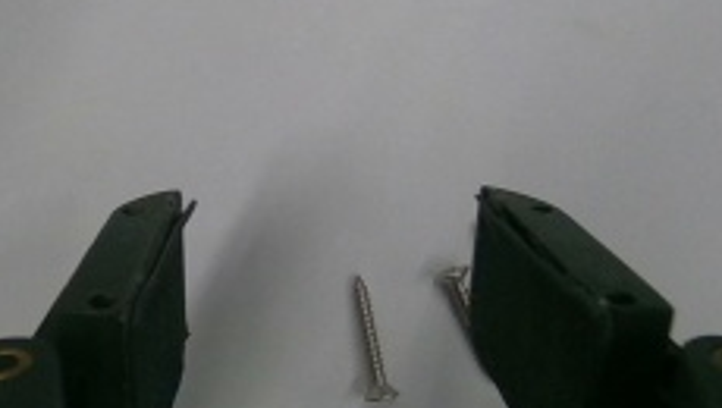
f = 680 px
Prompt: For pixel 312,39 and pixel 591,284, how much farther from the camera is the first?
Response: ~0.066 m

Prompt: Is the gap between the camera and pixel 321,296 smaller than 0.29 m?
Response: Yep

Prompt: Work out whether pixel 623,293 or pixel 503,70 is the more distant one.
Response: Pixel 503,70

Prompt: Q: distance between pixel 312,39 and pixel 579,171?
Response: ~0.062 m

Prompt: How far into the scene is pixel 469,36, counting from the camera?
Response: ~0.149 m

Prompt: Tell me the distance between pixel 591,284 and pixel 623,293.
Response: ~0.003 m

